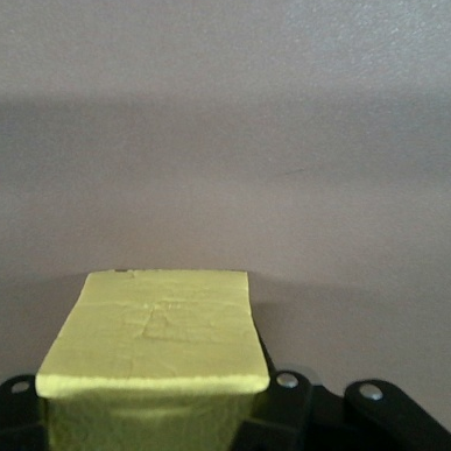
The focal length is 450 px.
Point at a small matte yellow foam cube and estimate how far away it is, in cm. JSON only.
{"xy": [154, 366], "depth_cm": 11.2}
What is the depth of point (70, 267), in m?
0.164
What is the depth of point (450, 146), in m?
0.152
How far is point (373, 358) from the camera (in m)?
0.170
